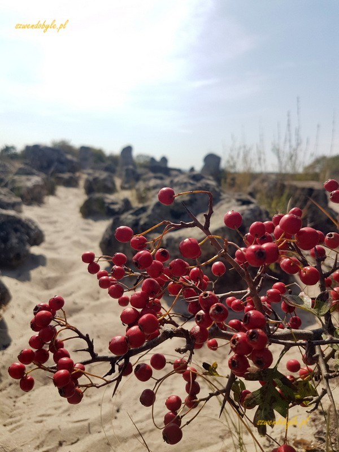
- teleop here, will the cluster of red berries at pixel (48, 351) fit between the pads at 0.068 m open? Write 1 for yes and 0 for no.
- 1
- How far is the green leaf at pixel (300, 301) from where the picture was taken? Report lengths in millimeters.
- The depth is 210 mm.
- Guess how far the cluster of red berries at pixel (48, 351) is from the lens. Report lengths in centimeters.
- It's roughly 22.4 cm from the lens.
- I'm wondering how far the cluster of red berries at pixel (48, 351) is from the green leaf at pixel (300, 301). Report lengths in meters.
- That's roughly 0.155 m.
